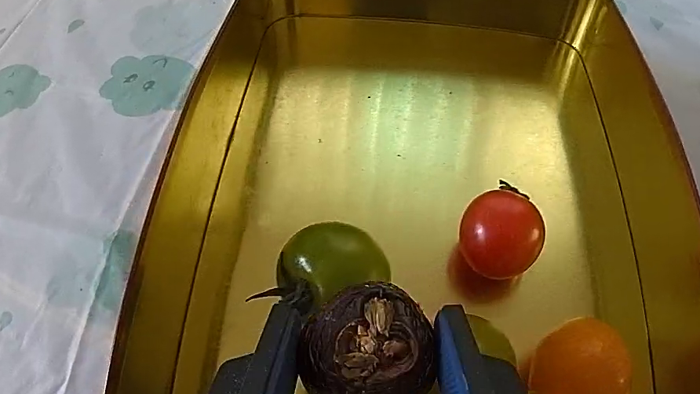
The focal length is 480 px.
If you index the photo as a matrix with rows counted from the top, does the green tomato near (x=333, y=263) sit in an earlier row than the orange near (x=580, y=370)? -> Yes.
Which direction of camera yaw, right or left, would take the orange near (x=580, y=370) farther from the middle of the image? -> Left.
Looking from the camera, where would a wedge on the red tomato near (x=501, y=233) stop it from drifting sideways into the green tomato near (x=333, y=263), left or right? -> Left.
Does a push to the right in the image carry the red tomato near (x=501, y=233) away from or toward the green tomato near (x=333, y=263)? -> Away from.
